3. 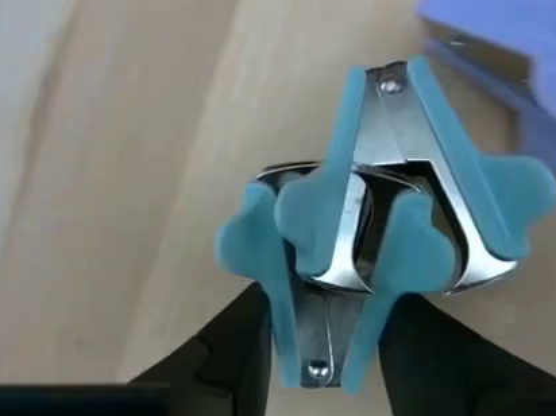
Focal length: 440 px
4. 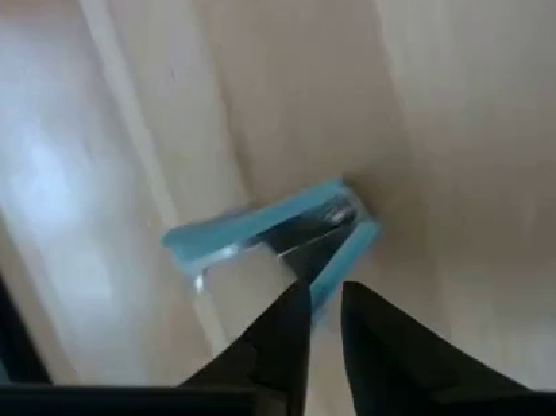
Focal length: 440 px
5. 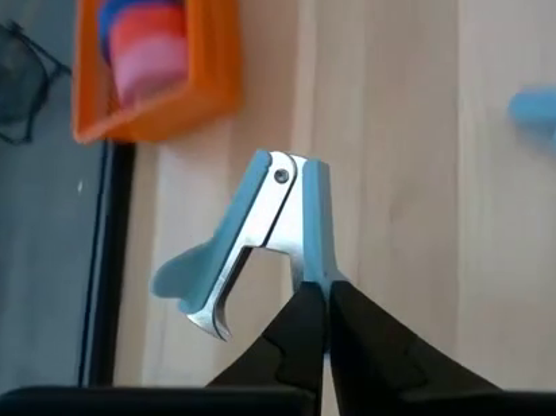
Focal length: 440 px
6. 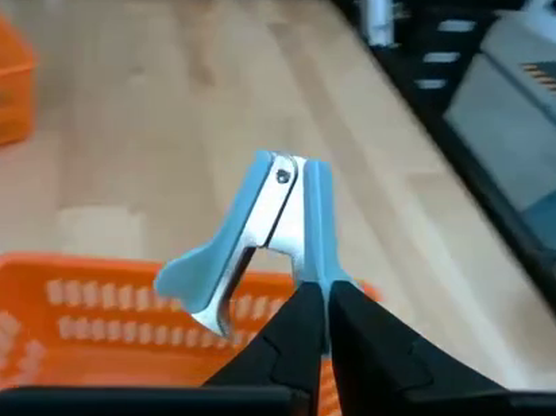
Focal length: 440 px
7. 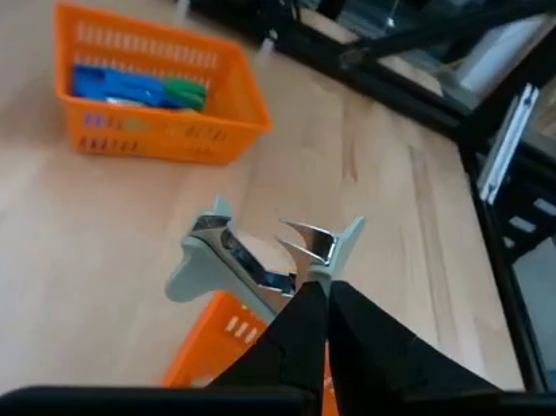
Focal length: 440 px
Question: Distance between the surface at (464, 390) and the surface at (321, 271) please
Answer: 71 mm

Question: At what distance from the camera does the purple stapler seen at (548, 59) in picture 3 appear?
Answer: 80 mm

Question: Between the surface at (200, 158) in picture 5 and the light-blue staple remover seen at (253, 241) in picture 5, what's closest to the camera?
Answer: The light-blue staple remover seen at (253, 241) in picture 5

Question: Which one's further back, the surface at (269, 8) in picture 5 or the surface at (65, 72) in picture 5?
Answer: The surface at (65, 72) in picture 5

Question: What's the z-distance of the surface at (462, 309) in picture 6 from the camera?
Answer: 256 mm

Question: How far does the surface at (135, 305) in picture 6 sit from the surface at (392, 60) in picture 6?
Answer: 366 mm

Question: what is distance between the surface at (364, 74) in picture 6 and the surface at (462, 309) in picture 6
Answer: 254 mm

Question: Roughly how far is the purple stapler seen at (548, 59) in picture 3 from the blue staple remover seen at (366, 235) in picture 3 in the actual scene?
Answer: 46 mm

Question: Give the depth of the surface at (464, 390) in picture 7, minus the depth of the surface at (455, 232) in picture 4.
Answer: -50 mm

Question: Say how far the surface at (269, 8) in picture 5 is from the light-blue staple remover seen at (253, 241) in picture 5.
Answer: 215 mm

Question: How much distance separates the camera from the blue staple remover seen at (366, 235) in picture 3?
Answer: 85 mm

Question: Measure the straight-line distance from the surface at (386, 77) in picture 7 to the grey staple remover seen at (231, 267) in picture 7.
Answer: 532 mm

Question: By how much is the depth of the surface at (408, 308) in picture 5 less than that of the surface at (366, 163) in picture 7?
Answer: 278 mm

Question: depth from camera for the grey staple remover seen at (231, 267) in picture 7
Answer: 136 mm

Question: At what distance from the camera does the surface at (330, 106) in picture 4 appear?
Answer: 112 mm

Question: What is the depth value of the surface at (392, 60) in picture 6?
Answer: 444 mm

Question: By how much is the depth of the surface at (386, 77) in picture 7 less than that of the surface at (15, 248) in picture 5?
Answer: 1589 mm

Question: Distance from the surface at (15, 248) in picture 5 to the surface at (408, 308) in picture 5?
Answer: 2429 mm

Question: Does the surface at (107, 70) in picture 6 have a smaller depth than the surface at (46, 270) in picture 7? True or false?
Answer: False

